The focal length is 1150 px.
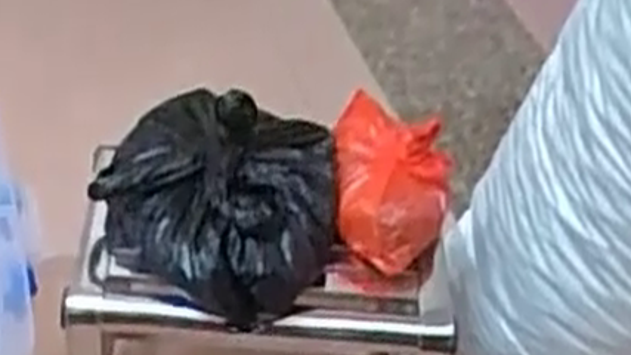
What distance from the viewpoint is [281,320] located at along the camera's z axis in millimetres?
838

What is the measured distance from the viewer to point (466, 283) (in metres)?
1.06

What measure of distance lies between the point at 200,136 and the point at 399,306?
0.20 m

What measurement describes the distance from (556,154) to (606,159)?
46 mm

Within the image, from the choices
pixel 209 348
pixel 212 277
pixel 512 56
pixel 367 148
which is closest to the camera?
pixel 212 277

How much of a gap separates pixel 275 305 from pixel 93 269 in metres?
0.16

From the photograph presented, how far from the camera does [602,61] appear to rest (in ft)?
2.66

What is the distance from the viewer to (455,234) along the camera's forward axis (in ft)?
3.54

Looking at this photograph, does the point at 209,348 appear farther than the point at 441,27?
No

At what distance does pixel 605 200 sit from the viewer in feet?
2.75

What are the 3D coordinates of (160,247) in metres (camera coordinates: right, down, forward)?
(-0.114, 0.052, 0.838)

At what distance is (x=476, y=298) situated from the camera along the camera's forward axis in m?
1.07

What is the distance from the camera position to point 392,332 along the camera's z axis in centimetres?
85.6

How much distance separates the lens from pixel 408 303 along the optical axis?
0.89m

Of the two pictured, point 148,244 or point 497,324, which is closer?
point 148,244

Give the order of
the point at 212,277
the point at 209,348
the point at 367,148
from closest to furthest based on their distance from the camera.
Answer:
the point at 212,277 < the point at 367,148 < the point at 209,348

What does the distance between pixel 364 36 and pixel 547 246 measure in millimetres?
705

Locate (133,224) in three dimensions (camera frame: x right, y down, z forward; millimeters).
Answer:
(-137, 35, 857)

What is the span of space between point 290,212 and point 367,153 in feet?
0.30

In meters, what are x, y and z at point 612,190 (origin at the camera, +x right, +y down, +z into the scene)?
(0.214, 0.009, 0.828)

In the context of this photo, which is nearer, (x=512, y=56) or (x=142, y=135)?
(x=142, y=135)

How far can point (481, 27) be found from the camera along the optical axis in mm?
1493

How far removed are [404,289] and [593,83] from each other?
0.21 meters
